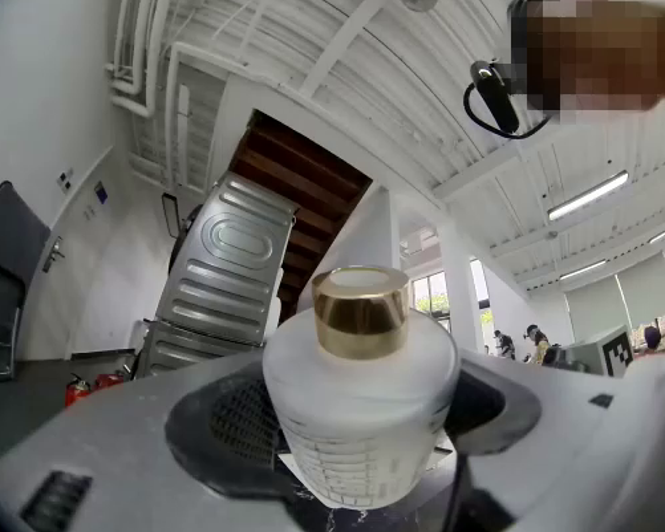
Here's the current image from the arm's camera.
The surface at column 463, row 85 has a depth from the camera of 96 cm.
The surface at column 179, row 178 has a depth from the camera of 196 cm.
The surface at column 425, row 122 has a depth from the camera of 133 cm.
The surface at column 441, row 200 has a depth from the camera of 195 cm.
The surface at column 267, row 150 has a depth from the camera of 161 cm.
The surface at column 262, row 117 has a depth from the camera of 144 cm.
